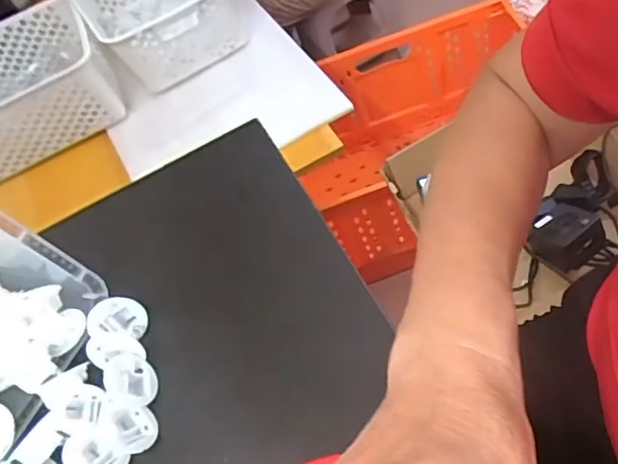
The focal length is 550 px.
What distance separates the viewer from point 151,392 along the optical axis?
0.36m

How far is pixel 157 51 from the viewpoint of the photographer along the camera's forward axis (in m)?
0.88

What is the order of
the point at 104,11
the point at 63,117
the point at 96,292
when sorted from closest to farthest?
the point at 96,292 < the point at 63,117 < the point at 104,11

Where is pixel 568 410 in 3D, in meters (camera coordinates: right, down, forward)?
(0.212, 0.146, 0.415)

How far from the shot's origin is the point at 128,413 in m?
0.35

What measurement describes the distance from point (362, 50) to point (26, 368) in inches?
40.80

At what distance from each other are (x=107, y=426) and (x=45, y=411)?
0.05 metres

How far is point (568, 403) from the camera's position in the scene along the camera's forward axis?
0.42 metres

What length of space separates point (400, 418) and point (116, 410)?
0.22 m

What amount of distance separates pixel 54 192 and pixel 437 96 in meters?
0.91

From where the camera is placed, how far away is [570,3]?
248mm

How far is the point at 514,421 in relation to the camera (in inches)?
6.68

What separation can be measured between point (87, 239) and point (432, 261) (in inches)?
11.76

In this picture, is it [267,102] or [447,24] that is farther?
[447,24]

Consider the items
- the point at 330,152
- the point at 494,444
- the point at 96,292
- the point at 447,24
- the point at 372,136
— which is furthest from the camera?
the point at 372,136

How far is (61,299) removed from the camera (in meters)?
0.41

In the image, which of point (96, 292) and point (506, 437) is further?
point (96, 292)

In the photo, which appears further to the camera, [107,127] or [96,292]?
[107,127]

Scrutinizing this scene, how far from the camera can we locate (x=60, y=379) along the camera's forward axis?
0.37 m

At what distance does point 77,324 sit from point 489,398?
0.991 ft

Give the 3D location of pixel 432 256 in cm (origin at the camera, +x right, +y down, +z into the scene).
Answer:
(5.6, 1.1, 24.0)

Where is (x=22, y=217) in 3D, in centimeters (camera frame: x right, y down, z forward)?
(-39.0, -1.8, 88.7)

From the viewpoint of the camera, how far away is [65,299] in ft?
1.36
